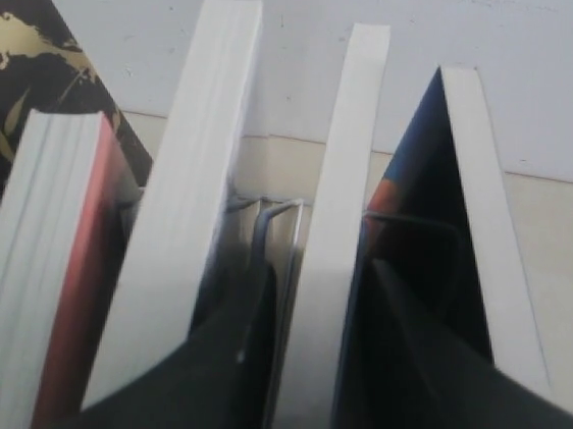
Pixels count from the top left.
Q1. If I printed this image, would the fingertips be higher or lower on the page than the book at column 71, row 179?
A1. lower

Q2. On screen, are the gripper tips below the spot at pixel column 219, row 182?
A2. yes

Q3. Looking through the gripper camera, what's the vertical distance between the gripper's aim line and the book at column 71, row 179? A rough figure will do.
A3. 1 in up

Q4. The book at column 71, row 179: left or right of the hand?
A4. left

